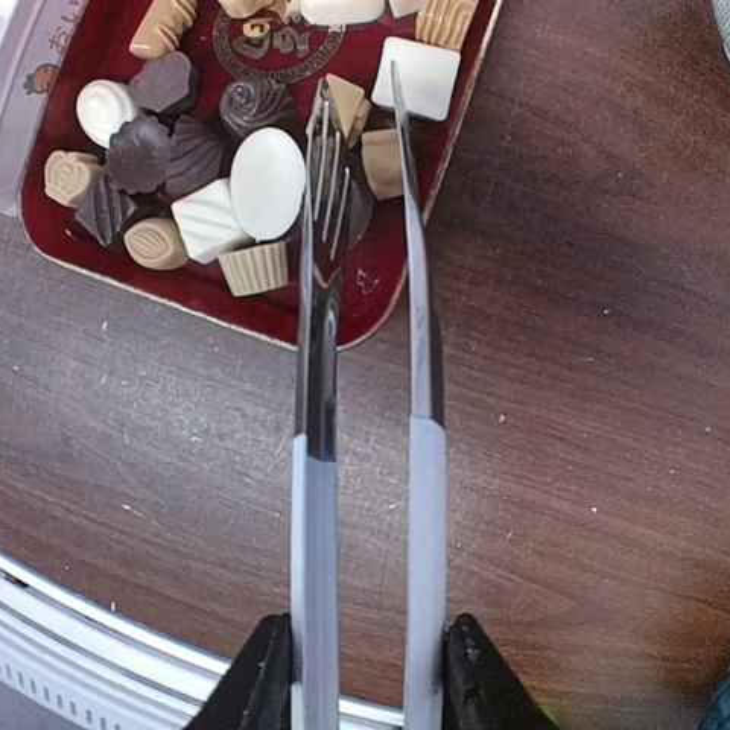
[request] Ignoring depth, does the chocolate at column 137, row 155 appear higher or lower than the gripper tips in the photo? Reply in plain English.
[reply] The chocolate at column 137, row 155 is higher in the photo.
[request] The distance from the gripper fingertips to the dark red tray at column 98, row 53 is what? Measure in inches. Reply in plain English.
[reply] The dark red tray is 9.4in away.
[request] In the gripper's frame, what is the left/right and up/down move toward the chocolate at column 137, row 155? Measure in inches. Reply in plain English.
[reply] Move 3.4in to the left and 3.5in up to align with the chocolate at column 137, row 155.
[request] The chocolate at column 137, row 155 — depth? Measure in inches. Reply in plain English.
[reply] 6.7in or so.
